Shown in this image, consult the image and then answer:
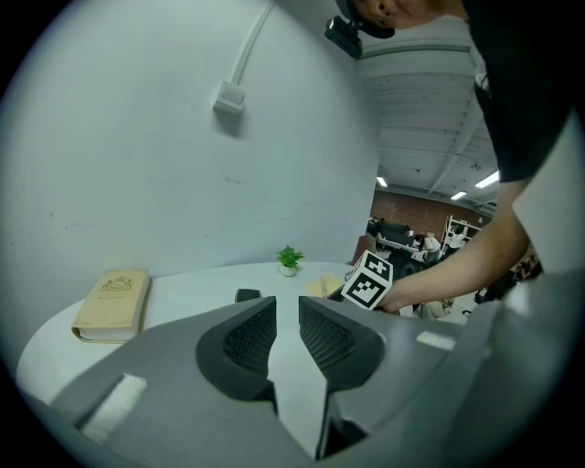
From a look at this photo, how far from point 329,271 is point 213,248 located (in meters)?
0.482

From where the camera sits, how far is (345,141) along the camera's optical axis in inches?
34.92

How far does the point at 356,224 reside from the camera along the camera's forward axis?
148.0cm

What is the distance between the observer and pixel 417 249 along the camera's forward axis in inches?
108.09

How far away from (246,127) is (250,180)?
0.635 feet

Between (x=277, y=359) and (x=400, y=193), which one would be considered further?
(x=400, y=193)

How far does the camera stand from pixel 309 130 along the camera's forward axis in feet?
2.001

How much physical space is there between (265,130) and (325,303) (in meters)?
0.586

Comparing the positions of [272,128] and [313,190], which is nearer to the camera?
[272,128]

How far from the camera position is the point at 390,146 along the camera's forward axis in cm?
217.9

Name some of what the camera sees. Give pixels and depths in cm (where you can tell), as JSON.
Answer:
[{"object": "wall", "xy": [137, 182]}, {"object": "potted plant", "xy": [289, 260], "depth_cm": 48.0}]

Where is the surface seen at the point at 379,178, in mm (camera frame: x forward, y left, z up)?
(4188, -3206, 1868)

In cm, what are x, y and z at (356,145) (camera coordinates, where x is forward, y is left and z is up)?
(102.3, -58.6, 75.1)

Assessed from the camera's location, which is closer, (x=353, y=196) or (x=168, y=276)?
(x=168, y=276)

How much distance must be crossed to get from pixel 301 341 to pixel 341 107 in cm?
127.8

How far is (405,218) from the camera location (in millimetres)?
4347

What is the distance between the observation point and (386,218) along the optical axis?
489.1cm

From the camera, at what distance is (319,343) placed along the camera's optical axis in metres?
0.083
